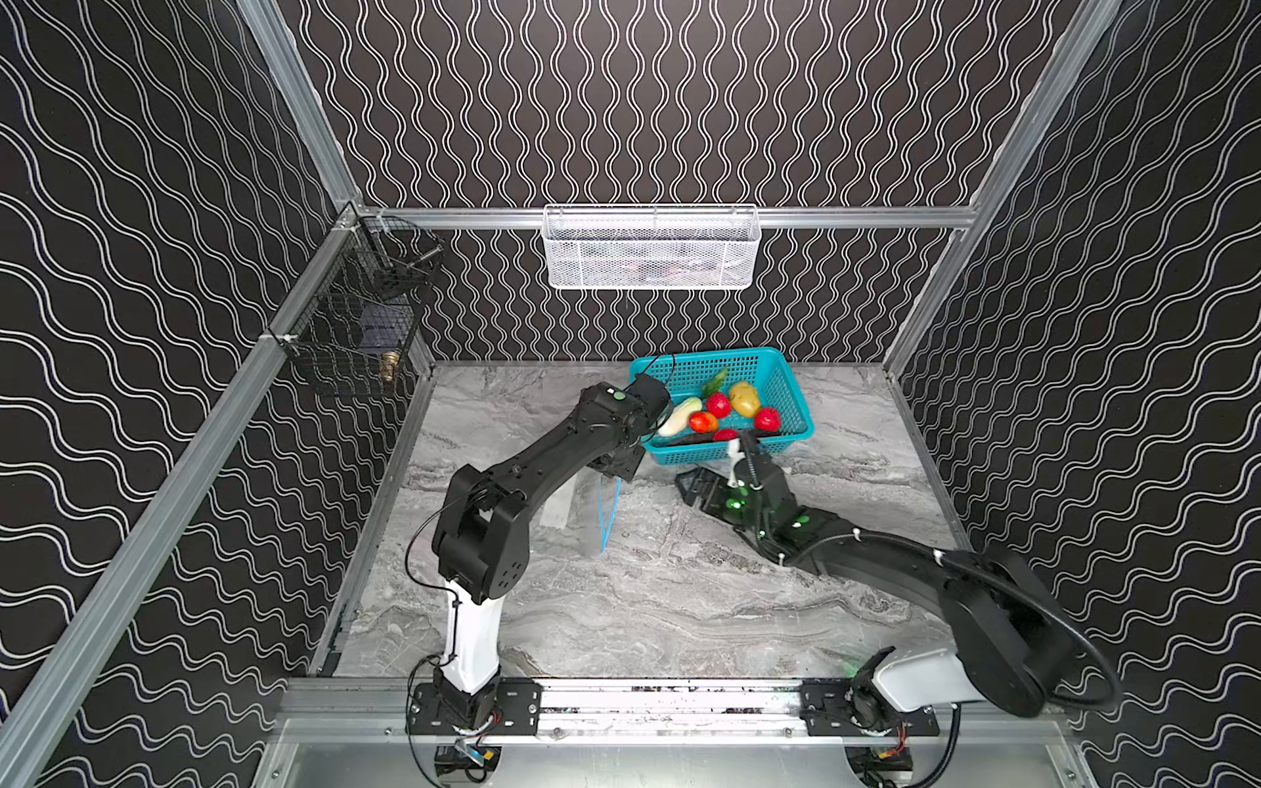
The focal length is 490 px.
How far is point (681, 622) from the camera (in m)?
0.846
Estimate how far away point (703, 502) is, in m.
0.780
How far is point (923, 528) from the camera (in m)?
0.957
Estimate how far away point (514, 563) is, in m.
0.526
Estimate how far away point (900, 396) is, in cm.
123.9
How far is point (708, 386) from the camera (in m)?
1.122
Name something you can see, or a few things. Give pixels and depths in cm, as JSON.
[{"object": "dark red apple toy", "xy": [719, 406], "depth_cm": 107.8}, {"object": "green leafy vegetable toy", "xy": [713, 387], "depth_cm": 111.6}, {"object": "yellow potato toy", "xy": [743, 398], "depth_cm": 110.3}, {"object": "red orange tomato toy", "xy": [701, 421], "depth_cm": 104.5}]
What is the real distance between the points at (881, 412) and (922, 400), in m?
0.100
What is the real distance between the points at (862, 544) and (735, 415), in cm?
56.9
